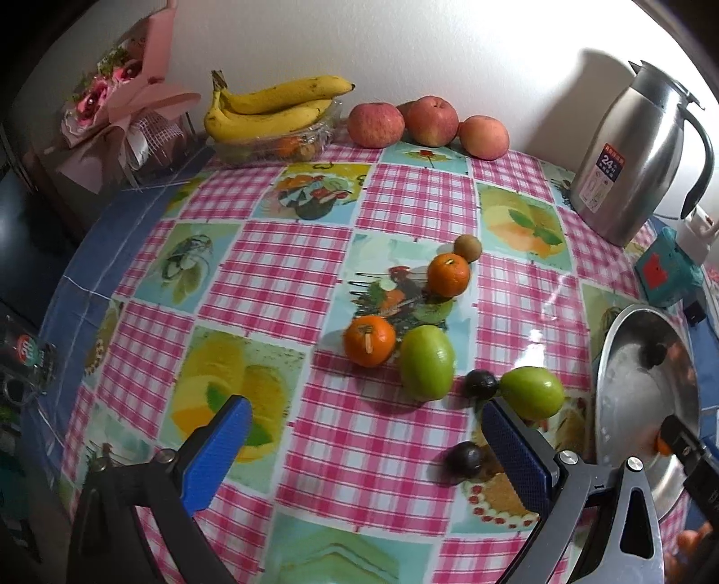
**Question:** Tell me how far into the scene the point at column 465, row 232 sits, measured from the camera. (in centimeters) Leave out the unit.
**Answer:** 25.5

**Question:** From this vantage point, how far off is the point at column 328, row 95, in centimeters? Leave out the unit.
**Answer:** 28.5

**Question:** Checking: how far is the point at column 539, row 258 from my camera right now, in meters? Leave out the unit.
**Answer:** 0.240

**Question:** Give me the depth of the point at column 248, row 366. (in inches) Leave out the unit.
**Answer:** 8.1

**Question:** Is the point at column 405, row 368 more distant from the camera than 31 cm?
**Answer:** no

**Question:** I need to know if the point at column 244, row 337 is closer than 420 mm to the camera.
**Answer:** yes

